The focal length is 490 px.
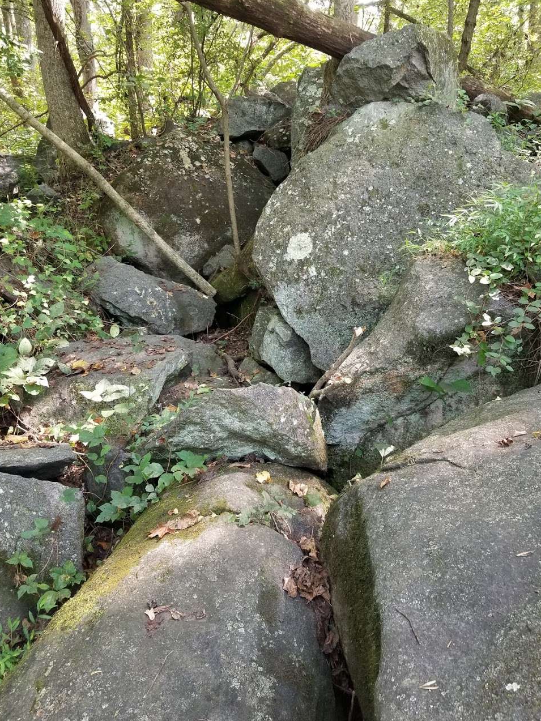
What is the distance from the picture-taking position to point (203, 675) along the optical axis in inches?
85.4

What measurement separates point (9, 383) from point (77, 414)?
0.63 m

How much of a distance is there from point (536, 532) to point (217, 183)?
6924 mm

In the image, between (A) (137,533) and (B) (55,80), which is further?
(B) (55,80)

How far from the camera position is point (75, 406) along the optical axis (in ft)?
14.7

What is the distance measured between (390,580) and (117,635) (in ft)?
4.31

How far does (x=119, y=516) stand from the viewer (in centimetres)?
356

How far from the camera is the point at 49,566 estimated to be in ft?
10.6

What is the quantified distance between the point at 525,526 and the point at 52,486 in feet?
9.99

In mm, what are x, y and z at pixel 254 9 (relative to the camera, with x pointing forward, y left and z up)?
(5959, 195, 4347)

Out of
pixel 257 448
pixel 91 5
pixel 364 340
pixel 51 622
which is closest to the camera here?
pixel 51 622

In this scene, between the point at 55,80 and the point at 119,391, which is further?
the point at 55,80

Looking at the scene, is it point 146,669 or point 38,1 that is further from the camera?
point 38,1

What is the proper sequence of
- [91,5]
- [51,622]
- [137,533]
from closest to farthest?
1. [51,622]
2. [137,533]
3. [91,5]

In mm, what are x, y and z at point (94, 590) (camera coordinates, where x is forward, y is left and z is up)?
(2676, 960, -1257)

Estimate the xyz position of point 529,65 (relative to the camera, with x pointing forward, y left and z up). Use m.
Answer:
(10.20, -5.50, 6.26)

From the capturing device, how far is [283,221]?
5.66 meters

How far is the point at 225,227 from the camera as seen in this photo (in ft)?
24.7

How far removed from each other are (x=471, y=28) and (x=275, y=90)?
375 centimetres

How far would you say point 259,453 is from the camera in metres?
3.74

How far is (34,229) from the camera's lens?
611cm

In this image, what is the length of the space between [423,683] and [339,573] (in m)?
0.82

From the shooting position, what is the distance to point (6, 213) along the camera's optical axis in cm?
583
